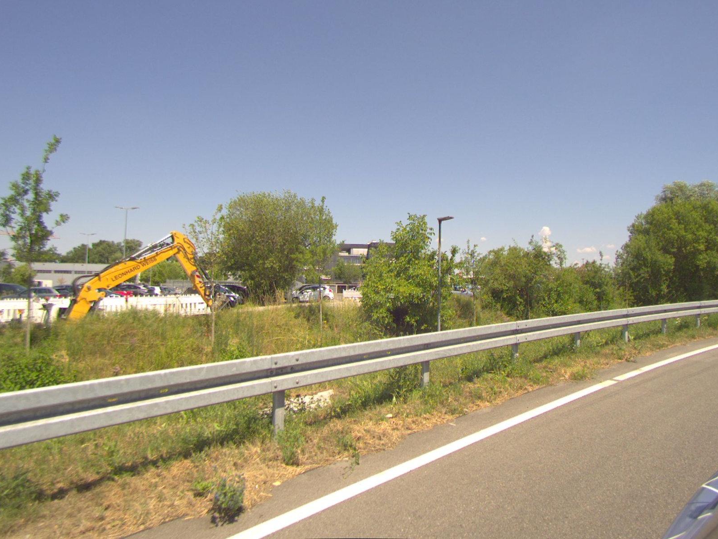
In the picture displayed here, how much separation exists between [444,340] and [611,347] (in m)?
9.94

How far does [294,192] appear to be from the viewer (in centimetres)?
3305

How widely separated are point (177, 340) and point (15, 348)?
3367mm

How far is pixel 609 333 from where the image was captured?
9.82 metres

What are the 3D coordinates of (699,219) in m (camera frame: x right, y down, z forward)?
(27.50, -3.86, 35.92)

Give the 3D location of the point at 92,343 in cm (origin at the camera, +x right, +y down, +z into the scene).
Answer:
(-652, 174, 1093)

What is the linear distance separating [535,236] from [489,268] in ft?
14.1

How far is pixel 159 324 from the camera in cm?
1207

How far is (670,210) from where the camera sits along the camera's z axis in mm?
38312

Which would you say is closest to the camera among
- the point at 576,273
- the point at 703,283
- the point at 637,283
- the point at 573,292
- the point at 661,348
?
the point at 661,348

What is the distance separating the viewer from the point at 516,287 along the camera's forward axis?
2336 cm

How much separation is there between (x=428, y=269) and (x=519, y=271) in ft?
30.1

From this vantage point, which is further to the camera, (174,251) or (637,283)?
(637,283)

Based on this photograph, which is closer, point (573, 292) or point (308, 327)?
point (308, 327)

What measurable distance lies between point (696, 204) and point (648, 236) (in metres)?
5.84

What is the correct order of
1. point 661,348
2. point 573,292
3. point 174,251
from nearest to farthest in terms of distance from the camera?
point 661,348 < point 174,251 < point 573,292

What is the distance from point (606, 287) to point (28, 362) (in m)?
30.3

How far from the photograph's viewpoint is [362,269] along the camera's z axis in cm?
1679

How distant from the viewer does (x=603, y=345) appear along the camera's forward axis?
7.96m

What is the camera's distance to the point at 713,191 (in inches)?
1483

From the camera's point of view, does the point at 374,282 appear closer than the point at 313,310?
No

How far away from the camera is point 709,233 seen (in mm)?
33299

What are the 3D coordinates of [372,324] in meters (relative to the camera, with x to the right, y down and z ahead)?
(0.51, 1.97, 16.76)
